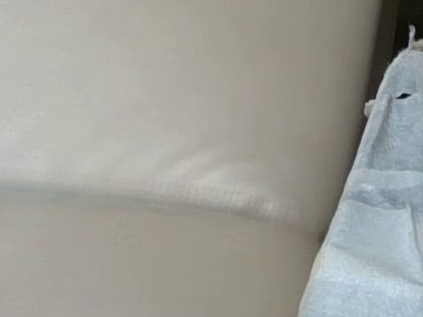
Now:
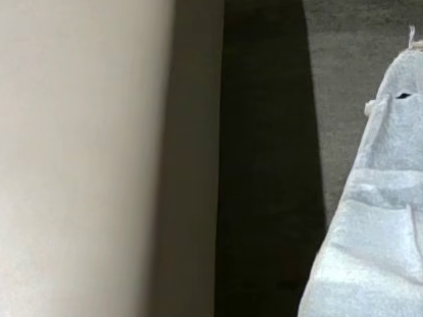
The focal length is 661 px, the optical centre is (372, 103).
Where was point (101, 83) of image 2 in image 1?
[334, 7]
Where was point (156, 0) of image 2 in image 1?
out of view
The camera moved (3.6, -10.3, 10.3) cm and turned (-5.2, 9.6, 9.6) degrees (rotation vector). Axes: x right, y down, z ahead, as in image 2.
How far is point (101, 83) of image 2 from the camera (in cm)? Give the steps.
In image 1: (334, 7)
Lens distortion: small
Corrected for the turn = (334, 7) rotated by (5.2, -9.6, -9.6) degrees = (198, -41)
Disparity in y = -41 − 83 = -124 px
Pixels from centre = -41 − 103 = -144 px
Depth = (focal length × move down − pixels from centre × move ahead) / disparity = (661 × (-10.3) − (-144) × 10.3) / (-124) = (-6808.3 − (-1483.2)) / (-124) = -5325.1 / (-124) = 42.9 cm
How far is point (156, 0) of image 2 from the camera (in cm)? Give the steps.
In image 1: out of view, so can't triangulate
Depth by eye ≈ 49.3 cm
